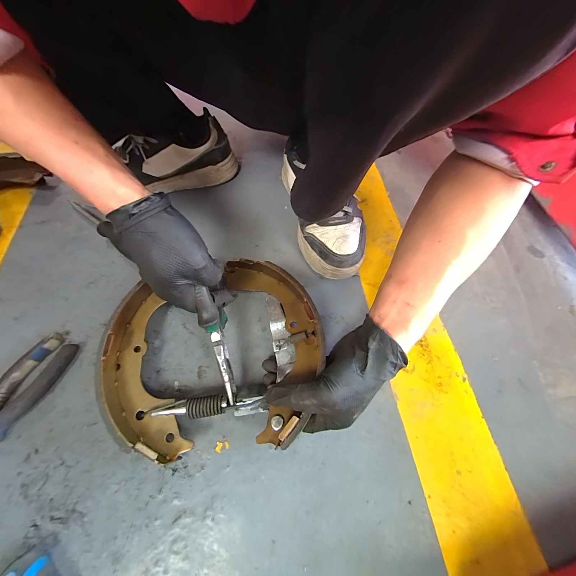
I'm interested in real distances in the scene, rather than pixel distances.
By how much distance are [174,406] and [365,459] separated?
22.4 cm

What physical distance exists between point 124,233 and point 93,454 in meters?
0.258

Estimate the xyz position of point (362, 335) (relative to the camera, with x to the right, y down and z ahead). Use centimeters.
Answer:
(8.0, 5.1, 27.4)

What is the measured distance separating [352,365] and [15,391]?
407 millimetres

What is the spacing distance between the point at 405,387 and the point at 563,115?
0.299m

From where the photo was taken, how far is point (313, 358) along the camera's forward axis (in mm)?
300

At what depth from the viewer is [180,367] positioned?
1.100 ft

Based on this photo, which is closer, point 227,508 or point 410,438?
point 227,508

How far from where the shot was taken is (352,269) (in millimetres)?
376

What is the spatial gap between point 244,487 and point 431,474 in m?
0.211

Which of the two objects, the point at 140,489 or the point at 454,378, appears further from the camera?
the point at 454,378

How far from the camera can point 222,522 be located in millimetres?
264

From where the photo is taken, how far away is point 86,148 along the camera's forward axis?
0.195 m

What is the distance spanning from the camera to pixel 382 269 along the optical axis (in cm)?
40.9

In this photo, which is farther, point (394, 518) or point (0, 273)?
point (0, 273)

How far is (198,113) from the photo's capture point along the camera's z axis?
443 millimetres

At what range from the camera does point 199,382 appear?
32.6 cm

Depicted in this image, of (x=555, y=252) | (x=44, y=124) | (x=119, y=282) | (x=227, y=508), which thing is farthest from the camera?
(x=555, y=252)

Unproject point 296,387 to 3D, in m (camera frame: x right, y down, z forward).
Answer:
(0.008, 0.098, 0.252)

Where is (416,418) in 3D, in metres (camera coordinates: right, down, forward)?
(0.159, 0.163, 0.316)

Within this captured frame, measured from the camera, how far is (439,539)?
26.4cm

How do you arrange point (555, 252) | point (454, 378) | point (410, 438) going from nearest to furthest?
point (410, 438)
point (454, 378)
point (555, 252)

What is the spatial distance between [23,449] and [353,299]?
1.460ft
